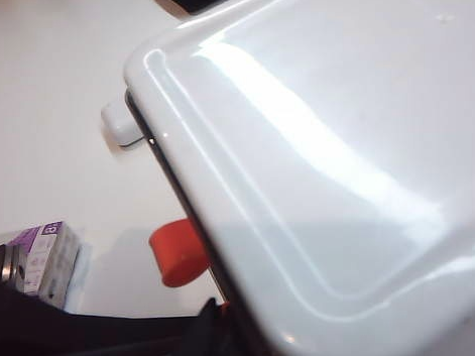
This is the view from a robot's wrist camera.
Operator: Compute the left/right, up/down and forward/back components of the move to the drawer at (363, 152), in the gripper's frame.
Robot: Right by 29 mm / up by 27 mm / forward by 22 mm.
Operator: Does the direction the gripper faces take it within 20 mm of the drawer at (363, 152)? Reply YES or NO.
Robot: NO.
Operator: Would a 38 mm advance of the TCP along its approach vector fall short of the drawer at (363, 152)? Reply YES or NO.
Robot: NO.
